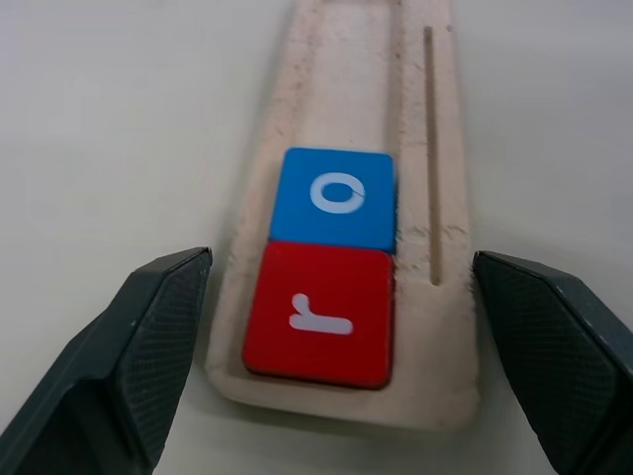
**From the camera's point of view, is the spot at (x=308, y=140) more than 30 centimetres away? Answer yes or no.**
no

**Find a wooden tray. Give the pixel, then the depth in centimetres.**
(x=445, y=198), 11 centimetres

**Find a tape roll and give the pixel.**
I can't spot any tape roll.

**How far off is the spot at (x=223, y=272) from whoever took this picture? Reply in plain English.**
Estimated at 11 centimetres.

